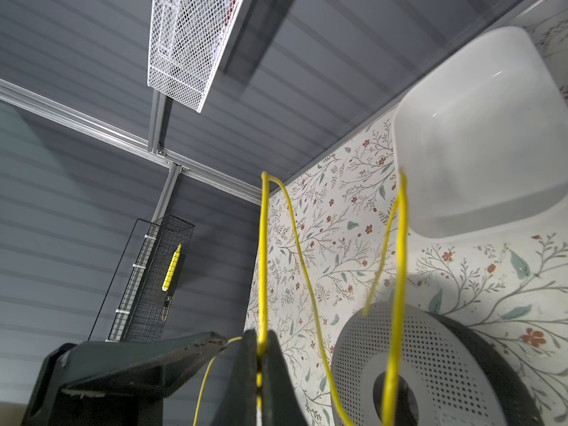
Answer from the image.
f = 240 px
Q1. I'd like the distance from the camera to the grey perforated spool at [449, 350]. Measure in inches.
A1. The camera is 9.9 inches from the grey perforated spool at [449, 350].

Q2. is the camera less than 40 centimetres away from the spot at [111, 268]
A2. No

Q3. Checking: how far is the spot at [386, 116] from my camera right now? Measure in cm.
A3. I'd say 52.3 centimetres.

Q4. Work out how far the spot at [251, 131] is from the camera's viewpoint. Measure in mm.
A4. 697 millimetres or so.

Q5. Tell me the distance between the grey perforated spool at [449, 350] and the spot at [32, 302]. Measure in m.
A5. approx 0.877 metres

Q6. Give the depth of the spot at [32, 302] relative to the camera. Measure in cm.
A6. The depth is 56.3 centimetres.

